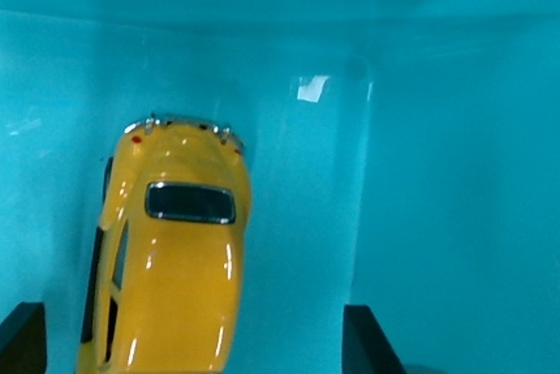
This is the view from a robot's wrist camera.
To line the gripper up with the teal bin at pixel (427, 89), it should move 7.5 centimeters right and 7.3 centimeters up.
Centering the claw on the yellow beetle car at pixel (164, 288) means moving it 0.7 centimeters left and 2.0 centimeters up.
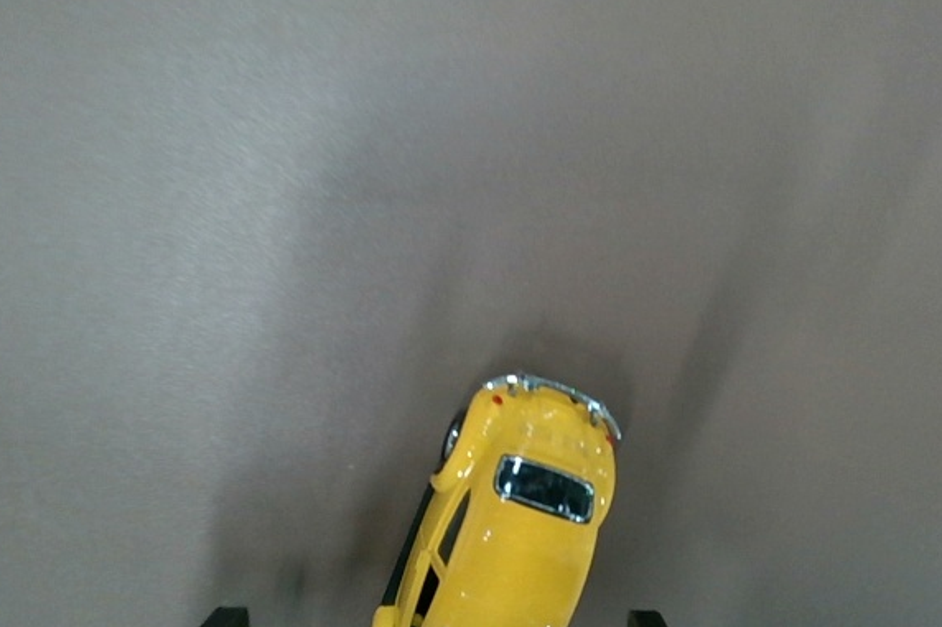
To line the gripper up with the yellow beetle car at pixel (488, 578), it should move 1.2 centimeters right and 1.7 centimeters up.
